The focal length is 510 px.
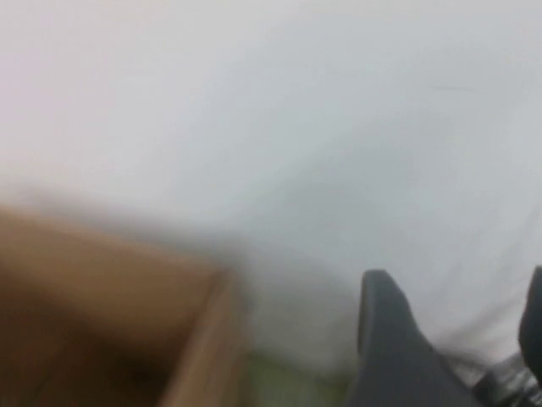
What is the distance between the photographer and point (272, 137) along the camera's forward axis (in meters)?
0.267

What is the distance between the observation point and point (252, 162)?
0.934 feet

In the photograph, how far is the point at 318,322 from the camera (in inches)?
14.49

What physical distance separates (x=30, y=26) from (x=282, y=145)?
0.155m

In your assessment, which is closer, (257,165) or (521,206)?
(521,206)

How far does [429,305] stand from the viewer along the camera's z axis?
313 mm

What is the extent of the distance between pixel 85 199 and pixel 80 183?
1.8 cm

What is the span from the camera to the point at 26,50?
0.981 ft

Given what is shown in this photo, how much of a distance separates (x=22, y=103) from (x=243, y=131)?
16.3 centimetres

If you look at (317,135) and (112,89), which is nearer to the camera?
(317,135)

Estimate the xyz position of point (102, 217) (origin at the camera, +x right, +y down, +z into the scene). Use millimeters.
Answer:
(-126, 6, 399)

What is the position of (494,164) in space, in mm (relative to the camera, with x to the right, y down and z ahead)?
(106, -21, 235)

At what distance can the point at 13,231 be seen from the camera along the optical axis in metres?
0.322

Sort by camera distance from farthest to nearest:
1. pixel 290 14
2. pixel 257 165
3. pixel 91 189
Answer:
1. pixel 91 189
2. pixel 257 165
3. pixel 290 14

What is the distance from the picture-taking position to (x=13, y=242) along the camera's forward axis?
33.0cm

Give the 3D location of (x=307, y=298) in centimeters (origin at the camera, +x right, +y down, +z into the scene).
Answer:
(3.1, 6.3, 35.8)

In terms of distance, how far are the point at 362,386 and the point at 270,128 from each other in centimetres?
20.4

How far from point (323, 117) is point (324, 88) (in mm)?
16

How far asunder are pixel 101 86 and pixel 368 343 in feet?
0.838

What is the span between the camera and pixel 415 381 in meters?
0.070

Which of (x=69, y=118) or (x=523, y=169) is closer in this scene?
(x=523, y=169)

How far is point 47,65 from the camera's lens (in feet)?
0.986

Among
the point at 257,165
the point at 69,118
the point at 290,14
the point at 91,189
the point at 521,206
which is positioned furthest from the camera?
the point at 91,189
